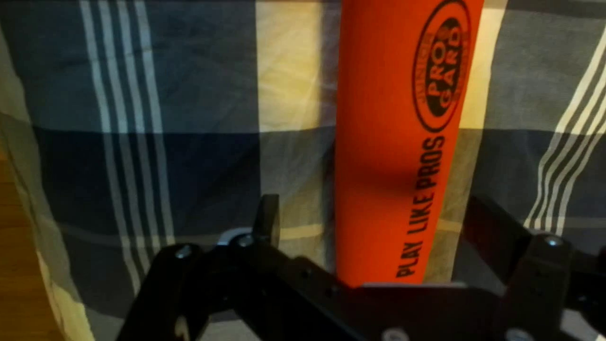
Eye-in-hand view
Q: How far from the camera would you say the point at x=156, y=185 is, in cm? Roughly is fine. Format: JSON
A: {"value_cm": 23}
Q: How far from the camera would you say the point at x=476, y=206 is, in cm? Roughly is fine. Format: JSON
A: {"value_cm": 15}
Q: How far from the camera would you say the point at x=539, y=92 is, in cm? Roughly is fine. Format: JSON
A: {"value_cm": 23}
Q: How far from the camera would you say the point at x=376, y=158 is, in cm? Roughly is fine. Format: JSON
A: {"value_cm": 19}
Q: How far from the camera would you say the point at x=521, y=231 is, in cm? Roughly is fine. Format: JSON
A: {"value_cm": 13}
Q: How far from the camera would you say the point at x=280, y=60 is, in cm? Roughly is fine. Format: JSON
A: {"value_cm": 21}
